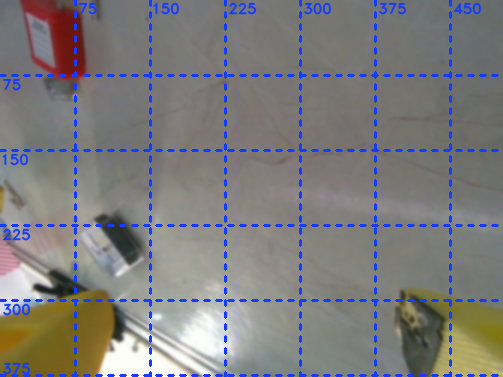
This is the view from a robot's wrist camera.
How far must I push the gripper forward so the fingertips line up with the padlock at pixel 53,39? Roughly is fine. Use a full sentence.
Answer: Measured along the approach axis, the fingertips are short of the padlock at pixel 53,39 by 7 in.
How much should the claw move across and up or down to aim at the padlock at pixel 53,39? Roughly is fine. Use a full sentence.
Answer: To center the padlock at pixel 53,39 on the tool axis, the gripper moves 5 in left and 3 in up.
